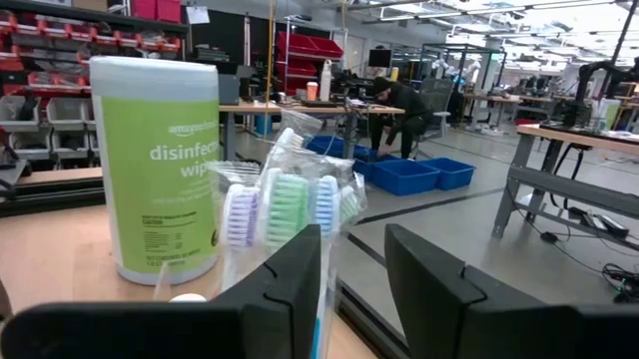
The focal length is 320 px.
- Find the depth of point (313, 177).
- 14.7 centimeters
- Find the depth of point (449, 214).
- 265.0 centimeters
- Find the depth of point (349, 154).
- 309.7 centimeters
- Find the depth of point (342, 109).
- 253.1 centimeters
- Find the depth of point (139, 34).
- 174.9 centimeters
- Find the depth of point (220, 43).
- 435.9 centimeters
